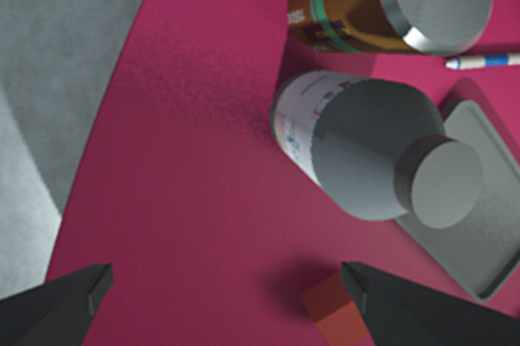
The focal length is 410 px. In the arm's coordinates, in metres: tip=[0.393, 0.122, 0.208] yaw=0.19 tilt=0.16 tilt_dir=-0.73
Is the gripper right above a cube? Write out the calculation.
Cube: at (335, 313)
Going straight down, the gripper lands at: (204, 159)
Error right in the image ≈ 0.084 m
Error up in the image ≈ -0.102 m
Image right, in the arm's axes = (cos(yaw), sin(yaw)) = (cos(0.19), sin(0.19)) = (0.982, 0.189)
Image up, in the arm's axes = (-sin(yaw), cos(yaw)) = (-0.189, 0.982)
Move = error right · image right + error up · image up = 0.084 · (0.982, 0.189) + (-0.102) · (-0.189, 0.982) = (0.102, -0.084) m
Target = tip + move = (0.393, 0.122) + (0.102, -0.084) = (0.495, 0.038) m
Length of the move = √(0.102² + (-0.084)²) = 0.132 m
Lined up (within 0.02 m)? 0.132 ≥ 0.02, so no
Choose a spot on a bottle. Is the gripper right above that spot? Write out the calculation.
Bottle: at (375, 147)
Going straight down, the gripper lands at: (204, 159)
Error right in the image ≈ 0.057 m
Error up in the image ≈ 0.035 m
Image right, in the arm's axes = (cos(yaw), sin(yaw)) = (cos(0.19), sin(0.19)) = (0.982, 0.189)
Image up, in the arm's axes = (-sin(yaw), cos(yaw)) = (-0.189, 0.982)
Move = error right · image right + error up · image up = 0.057 · (0.982, 0.189) + 0.035 · (-0.189, 0.982) = (0.049, 0.045) m
Target = tip + move = (0.393, 0.122) + (0.049, 0.045) = (0.442, 0.167) m
Length of the move = √(0.049² + 0.045²) = 0.067 m
Lined up (within 0.02 m)? 0.067 ≥ 0.02, so no
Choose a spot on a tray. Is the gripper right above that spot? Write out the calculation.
Tray: at (493, 217)
Going straight down, the gripper lands at: (204, 159)
Error right in the image ≈ 0.243 m
Error up in the image ≈ -0.060 m
Image right, in the arm's axes = (cos(yaw), sin(yaw)) = (cos(0.19), sin(0.19)) = (0.982, 0.189)
Image up, in the arm's axes = (-sin(yaw), cos(yaw)) = (-0.189, 0.982)
Move = error right · image right + error up · image up = 0.243 · (0.982, 0.189) + (-0.060) · (-0.189, 0.982) = (0.250, -0.013) m
Target = tip + move = (0.393, 0.122) + (0.250, -0.013) = (0.643, 0.109) m
Length of the move = √(0.250² + (-0.013)²) = 0.250 m
Lined up (within 0.02 m)? 0.250 ≥ 0.02, so no
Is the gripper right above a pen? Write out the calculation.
Pen: at (502, 59)
Going straight down, the gripper lands at: (204, 159)
Error right in the image ≈ 0.226 m
Error up in the image ≈ 0.073 m
Image right, in the arm's axes = (cos(yaw), sin(yaw)) = (cos(0.19), sin(0.19)) = (0.982, 0.189)
Image up, in the arm's axes = (-sin(yaw), cos(yaw)) = (-0.189, 0.982)
Move = error right · image right + error up · image up = 0.226 · (0.982, 0.189) + 0.073 · (-0.189, 0.982) = (0.208, 0.114) m
Target = tip + move = (0.393, 0.122) + (0.208, 0.114) = (0.601, 0.236) m
Length of the move = √(0.208² + 0.114²) = 0.237 m
Lined up (within 0.02 m)? 0.237 ≥ 0.02, so no
